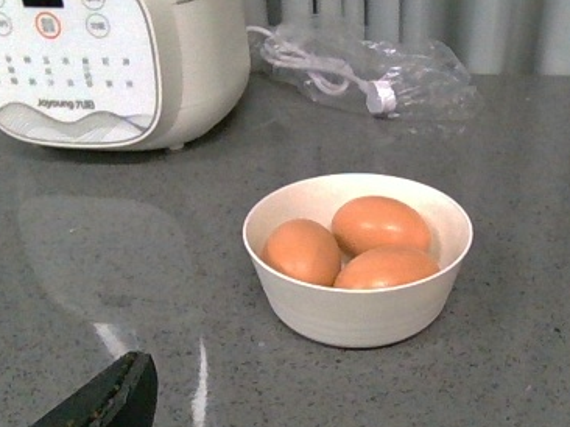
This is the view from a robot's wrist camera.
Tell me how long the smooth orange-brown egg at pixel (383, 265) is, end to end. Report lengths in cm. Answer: My estimate is 4.6 centimetres.
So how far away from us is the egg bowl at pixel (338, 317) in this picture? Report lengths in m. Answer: Maybe 0.284 metres.
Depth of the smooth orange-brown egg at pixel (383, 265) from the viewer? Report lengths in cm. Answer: That's 29.2 centimetres.
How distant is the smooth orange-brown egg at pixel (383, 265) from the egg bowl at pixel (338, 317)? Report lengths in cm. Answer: Estimated: 3.2 centimetres.
